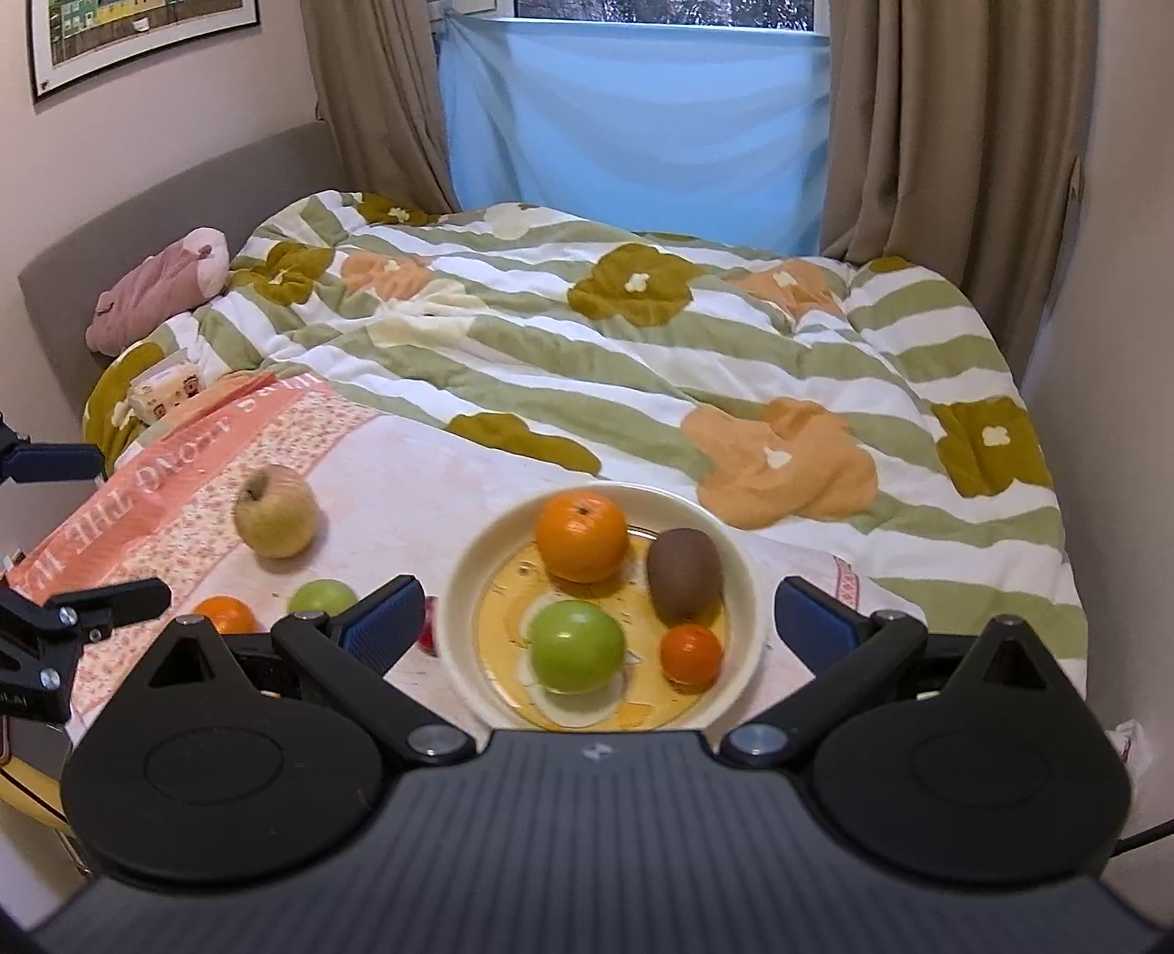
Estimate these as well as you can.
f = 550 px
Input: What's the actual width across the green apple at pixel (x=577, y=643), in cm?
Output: 5.3
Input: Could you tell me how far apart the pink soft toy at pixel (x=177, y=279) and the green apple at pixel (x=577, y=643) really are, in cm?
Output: 121.3
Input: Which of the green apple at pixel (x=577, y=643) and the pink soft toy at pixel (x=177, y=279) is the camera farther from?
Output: pink soft toy
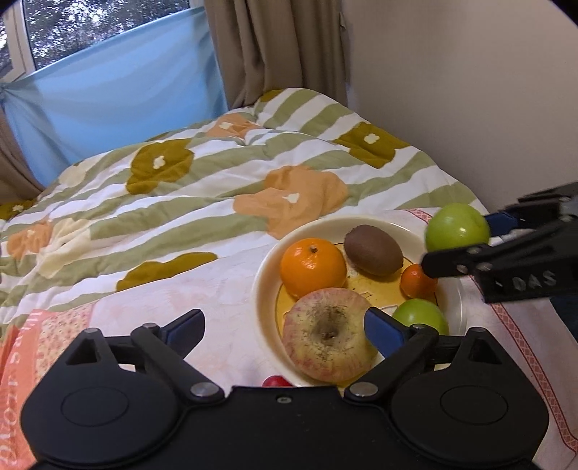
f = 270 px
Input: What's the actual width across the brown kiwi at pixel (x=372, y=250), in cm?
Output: 6.1
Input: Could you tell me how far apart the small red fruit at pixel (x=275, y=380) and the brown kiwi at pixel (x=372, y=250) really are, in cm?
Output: 15.1
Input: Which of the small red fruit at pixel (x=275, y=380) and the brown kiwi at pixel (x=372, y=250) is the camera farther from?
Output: brown kiwi
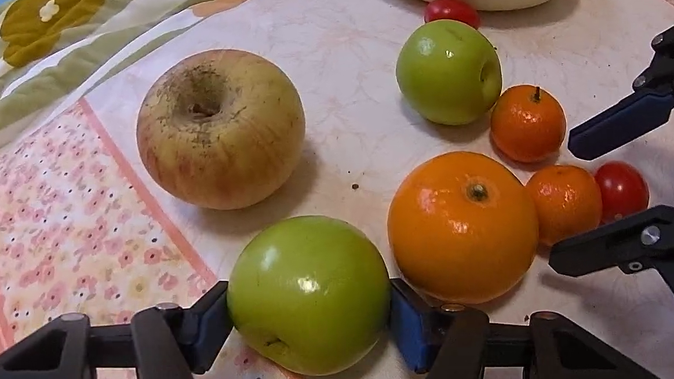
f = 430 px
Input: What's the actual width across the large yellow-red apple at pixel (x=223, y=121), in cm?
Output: 7.0
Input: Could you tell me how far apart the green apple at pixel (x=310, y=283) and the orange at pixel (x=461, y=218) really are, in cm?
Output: 5.4
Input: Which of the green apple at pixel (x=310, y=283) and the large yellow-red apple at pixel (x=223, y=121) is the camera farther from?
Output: large yellow-red apple
